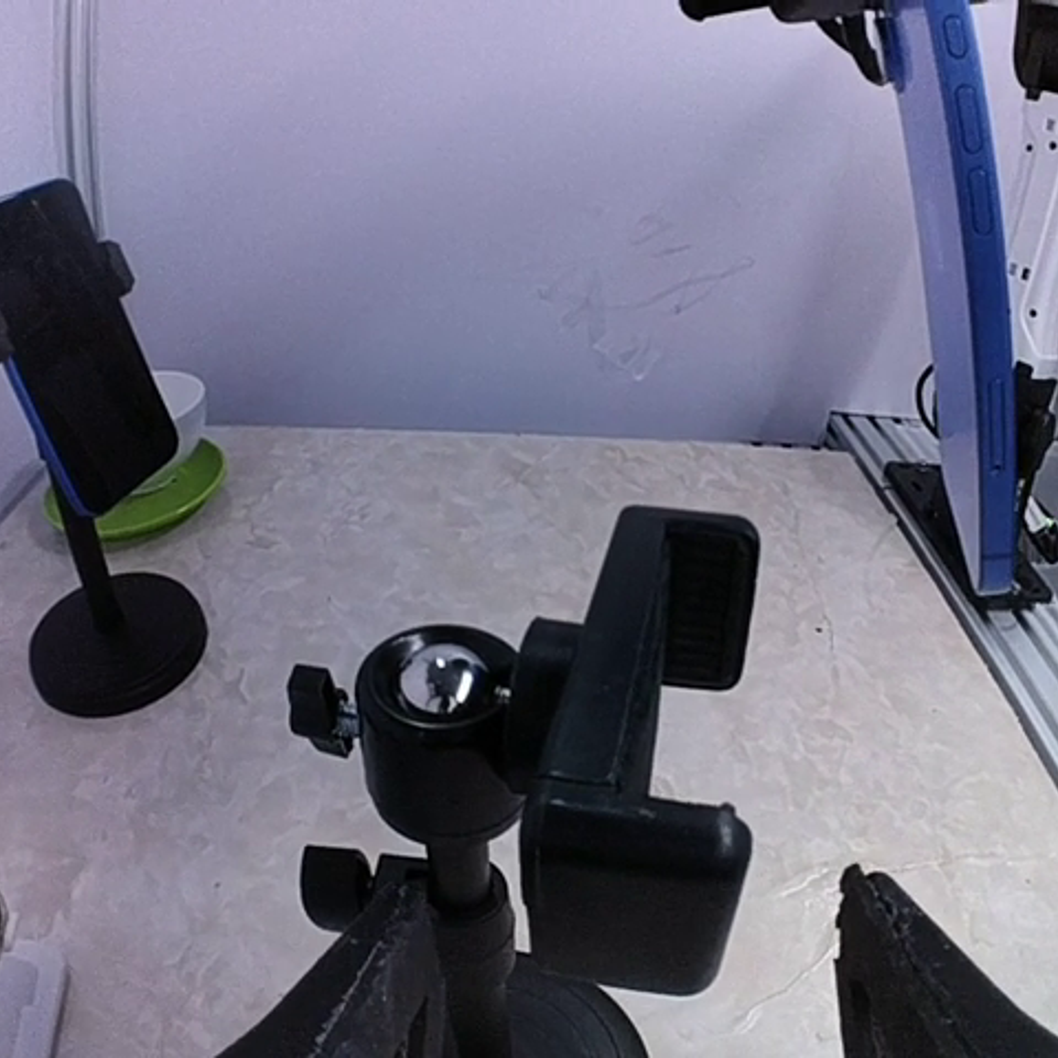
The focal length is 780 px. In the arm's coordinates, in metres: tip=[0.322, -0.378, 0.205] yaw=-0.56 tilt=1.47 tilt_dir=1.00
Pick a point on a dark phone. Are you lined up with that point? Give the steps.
Dark phone: pixel (31, 252)
Where the gripper would land if lowered straight down: (637, 915)
Gap right in the image ≈ -0.255 m
Gap up in the image ≈ 0.222 m
Image right, in the arm's axes = (cos(yaw), sin(yaw)) = (cos(-0.56), sin(-0.56)) = (0.847, -0.531)
Image up, in the arm's axes = (-sin(yaw), cos(yaw)) = (0.531, 0.847)
Move = gap right × image right + gap up × image up = -0.255 × (0.847, -0.531) + 0.222 × (0.531, 0.847) = (-0.098, 0.323) m
Target = tip + move = (0.322, -0.378) + (-0.098, 0.323) = (0.224, -0.055) m
Distance to move = √((-0.098)² + 0.323²) = 0.338 m
Lined up (within 0.02 m)? 0.338 ≥ 0.02, so no
